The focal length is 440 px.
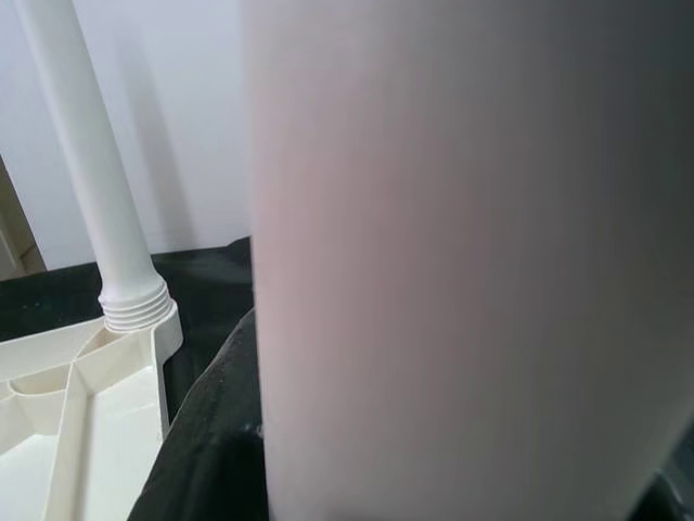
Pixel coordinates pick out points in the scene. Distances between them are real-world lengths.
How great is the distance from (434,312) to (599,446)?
3.4 cm

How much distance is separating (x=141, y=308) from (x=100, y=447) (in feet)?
0.381

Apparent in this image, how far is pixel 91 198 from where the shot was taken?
14.27 inches

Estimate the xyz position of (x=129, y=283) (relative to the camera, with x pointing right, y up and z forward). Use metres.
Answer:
(-0.190, -0.025, 0.380)

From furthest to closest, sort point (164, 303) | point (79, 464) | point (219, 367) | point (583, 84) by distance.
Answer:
1. point (164, 303)
2. point (79, 464)
3. point (219, 367)
4. point (583, 84)

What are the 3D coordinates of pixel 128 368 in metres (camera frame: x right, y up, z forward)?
(-0.182, -0.094, 0.362)

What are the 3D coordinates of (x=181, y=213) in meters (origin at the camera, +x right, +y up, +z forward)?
(-0.198, 0.050, 0.523)

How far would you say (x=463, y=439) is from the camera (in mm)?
61

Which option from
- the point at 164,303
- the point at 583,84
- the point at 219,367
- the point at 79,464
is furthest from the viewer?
the point at 164,303

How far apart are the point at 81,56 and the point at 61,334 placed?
0.226 m

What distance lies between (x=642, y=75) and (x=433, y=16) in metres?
0.023

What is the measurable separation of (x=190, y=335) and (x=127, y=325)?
0.171 feet

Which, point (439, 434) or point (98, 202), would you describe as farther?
point (98, 202)

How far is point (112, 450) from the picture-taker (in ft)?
0.965

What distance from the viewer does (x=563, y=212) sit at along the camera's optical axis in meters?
0.050

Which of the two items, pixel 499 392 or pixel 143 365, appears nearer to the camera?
pixel 499 392

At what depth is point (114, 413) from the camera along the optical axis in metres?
0.327

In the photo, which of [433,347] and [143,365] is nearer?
[433,347]

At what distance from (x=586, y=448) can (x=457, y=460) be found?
1.9 cm

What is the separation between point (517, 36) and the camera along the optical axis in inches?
1.78

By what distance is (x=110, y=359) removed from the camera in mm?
352

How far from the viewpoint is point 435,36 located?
0.046 m

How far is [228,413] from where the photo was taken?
6.3 cm
